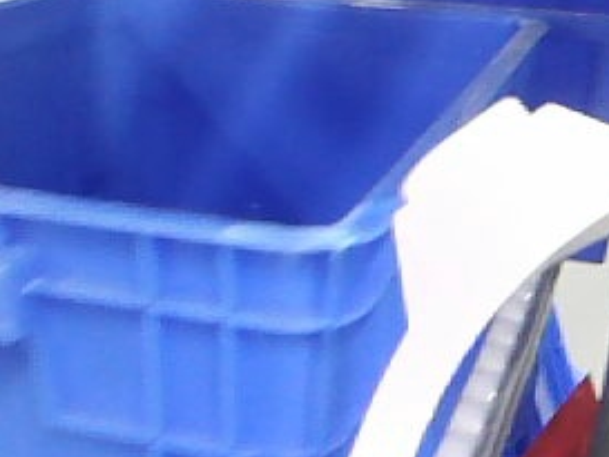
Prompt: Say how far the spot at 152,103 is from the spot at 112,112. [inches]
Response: 1.2

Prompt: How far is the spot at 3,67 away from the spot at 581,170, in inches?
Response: 24.0

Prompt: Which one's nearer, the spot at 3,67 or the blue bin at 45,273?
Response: blue bin at 45,273

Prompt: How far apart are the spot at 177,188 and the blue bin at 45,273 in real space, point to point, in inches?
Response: 17.4

